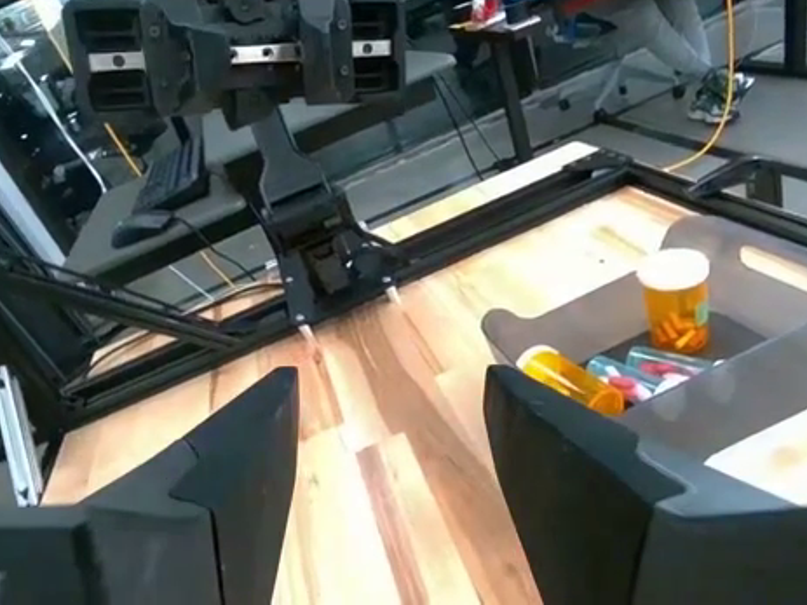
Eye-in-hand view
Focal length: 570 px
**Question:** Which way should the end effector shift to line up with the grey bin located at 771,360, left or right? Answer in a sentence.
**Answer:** In the photo, the grey bin located at 771,360 is found to the right of the gripper.

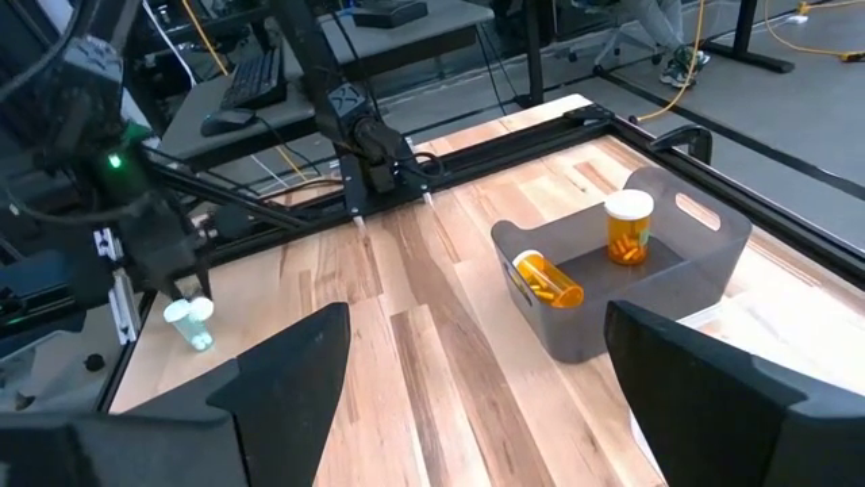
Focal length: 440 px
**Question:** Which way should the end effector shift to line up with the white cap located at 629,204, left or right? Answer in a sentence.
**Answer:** In the photo, the white cap located at 629,204 is found to the right of the gripper.

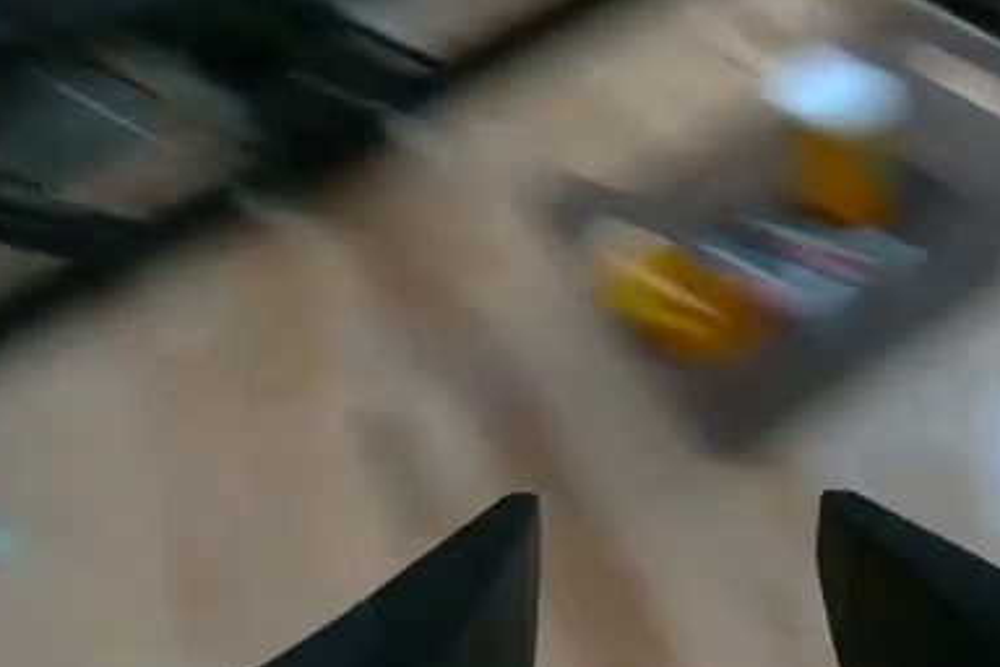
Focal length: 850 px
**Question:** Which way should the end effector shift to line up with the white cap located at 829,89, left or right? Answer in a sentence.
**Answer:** In the photo, the white cap located at 829,89 is found to the right of the gripper.

